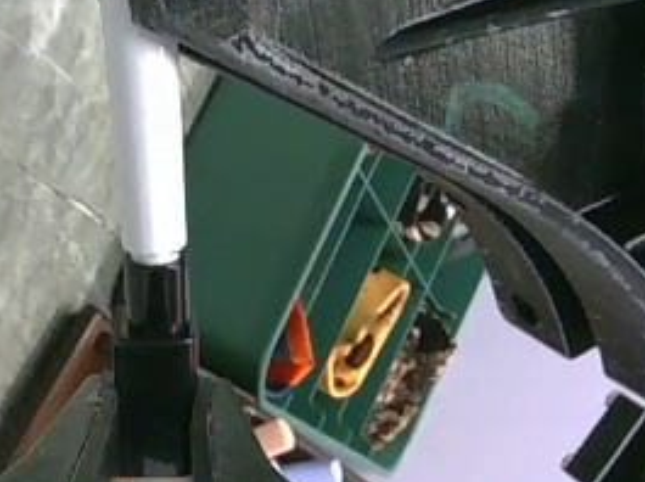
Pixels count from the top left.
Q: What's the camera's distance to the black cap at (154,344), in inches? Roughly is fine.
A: Roughly 5 inches.
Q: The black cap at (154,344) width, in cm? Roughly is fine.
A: Roughly 1 centimetre.
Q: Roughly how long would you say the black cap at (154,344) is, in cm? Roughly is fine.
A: Roughly 3 centimetres.
